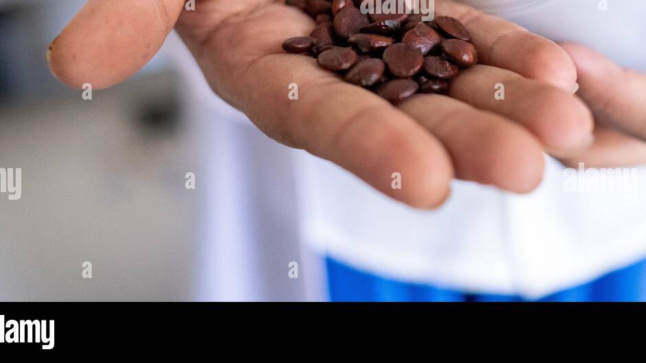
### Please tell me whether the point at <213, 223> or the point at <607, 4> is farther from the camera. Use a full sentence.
As for the point at <213, 223> and the point at <607, 4>, the farther away is the point at <213, 223>.

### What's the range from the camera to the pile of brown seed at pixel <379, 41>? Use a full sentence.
The distance from the camera to the pile of brown seed at pixel <379, 41> is 30.4 centimetres.

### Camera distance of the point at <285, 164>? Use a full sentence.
Along the camera's viewing axis, the point at <285, 164> is 40.5 centimetres out.

